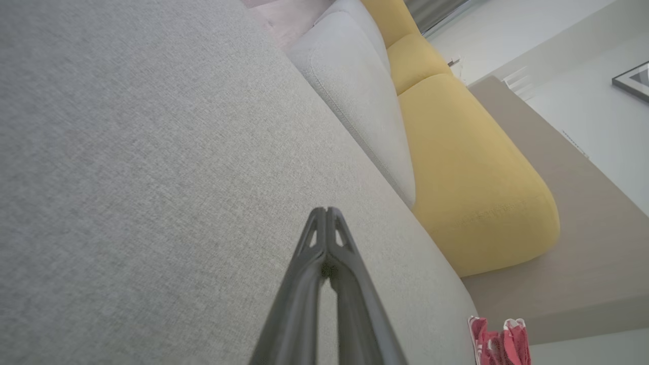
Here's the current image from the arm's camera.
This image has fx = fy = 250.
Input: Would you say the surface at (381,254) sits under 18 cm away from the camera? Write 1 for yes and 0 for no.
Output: 0
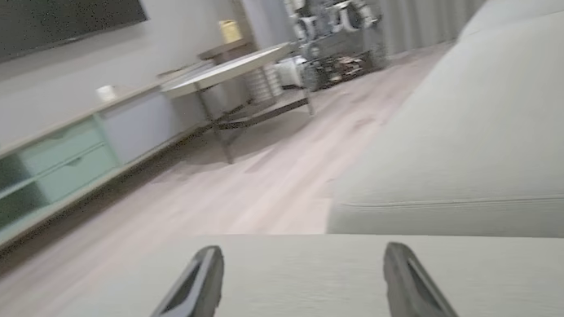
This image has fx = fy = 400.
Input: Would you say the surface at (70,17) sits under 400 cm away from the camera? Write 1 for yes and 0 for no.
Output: 1
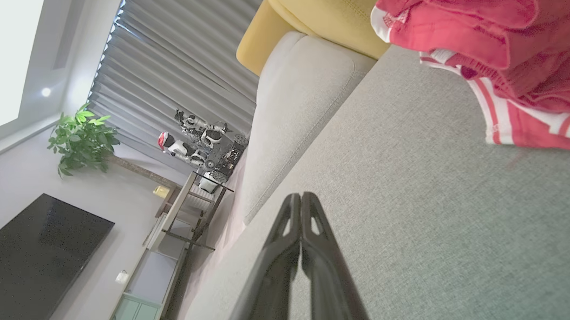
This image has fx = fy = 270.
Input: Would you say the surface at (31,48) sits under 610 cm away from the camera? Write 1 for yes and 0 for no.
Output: 1
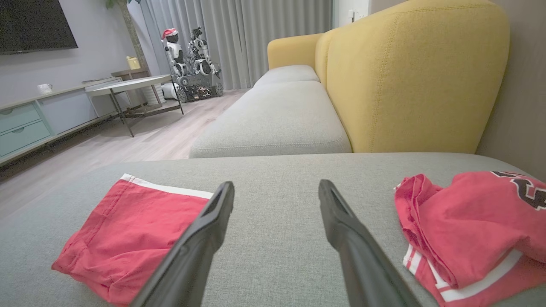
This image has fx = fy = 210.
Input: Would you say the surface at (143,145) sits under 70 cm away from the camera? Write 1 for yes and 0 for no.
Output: 0
